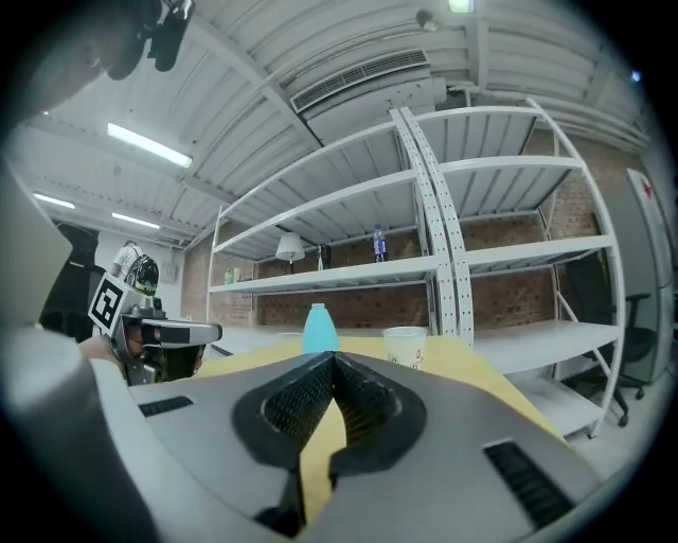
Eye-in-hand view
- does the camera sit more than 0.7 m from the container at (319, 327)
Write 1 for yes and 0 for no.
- 0
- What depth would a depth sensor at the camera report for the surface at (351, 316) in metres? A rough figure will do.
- Depth: 1.3 m.
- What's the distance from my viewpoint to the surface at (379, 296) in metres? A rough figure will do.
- Looks like 1.3 m.
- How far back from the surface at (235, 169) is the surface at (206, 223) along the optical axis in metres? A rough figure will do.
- Approximately 1.4 m.
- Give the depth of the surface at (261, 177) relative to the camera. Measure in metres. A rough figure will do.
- That's 2.3 m.
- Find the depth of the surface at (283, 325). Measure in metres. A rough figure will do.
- 1.7 m.
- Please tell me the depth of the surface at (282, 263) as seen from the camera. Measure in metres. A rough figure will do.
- Maybe 1.8 m.
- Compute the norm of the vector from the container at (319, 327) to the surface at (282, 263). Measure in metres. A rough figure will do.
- Close to 1.7 m.
